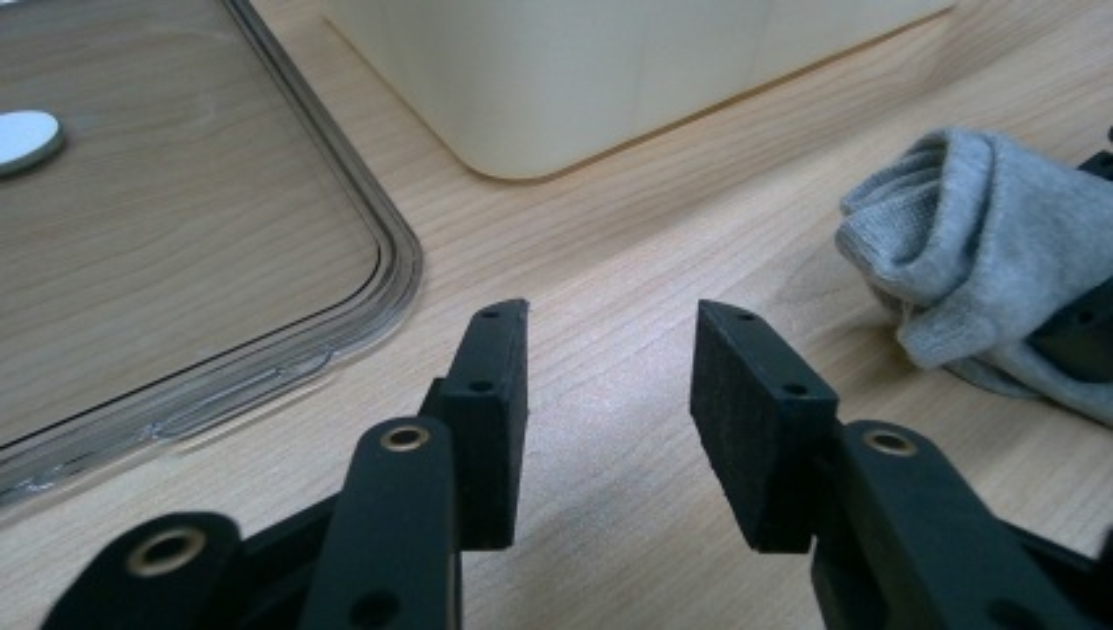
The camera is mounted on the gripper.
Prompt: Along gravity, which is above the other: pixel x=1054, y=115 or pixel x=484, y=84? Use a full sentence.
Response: The one that's higher is pixel x=484, y=84.

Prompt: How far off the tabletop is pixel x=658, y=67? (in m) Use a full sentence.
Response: Relative to the tabletop, the height of pixel x=658, y=67 is 0.031 meters.

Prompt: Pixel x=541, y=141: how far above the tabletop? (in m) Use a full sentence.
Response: Pixel x=541, y=141 is 0.019 meters above the tabletop.

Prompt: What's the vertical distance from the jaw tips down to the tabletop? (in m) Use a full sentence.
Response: The fingertips are 0.033 meters off the tabletop.

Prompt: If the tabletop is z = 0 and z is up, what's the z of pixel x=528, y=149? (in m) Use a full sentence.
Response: Measured up from the tabletop, pixel x=528, y=149 is at 0.016 meters.

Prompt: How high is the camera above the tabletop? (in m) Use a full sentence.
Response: The camera is 0.125 meters above the tabletop.

